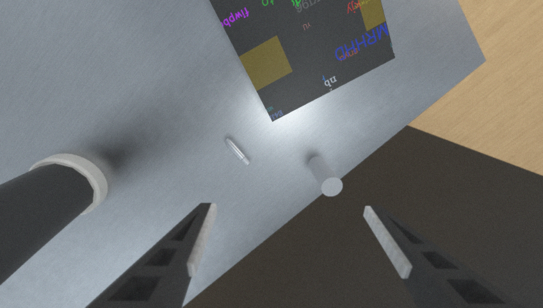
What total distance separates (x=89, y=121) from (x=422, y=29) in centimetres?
44.3

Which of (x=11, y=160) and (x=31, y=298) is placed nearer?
(x=11, y=160)

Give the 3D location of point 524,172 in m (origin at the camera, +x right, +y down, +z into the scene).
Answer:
(0.477, 0.034, 0.411)

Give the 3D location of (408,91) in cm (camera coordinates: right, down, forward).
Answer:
(19.0, -8.7, 30.2)

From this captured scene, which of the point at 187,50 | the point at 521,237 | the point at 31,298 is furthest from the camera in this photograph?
the point at 31,298

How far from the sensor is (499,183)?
42.7cm

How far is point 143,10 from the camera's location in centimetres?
24.5

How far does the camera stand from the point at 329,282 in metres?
0.542

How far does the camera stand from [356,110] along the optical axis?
306 mm

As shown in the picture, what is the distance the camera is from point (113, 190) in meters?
0.323

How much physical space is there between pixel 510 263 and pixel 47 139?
703 millimetres

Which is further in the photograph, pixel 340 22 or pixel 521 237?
pixel 521 237

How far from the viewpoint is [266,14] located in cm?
22.8

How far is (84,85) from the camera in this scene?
0.269 meters

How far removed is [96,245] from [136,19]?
13.69 inches

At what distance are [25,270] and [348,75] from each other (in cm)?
58.8

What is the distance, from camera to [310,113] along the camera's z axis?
0.303 metres

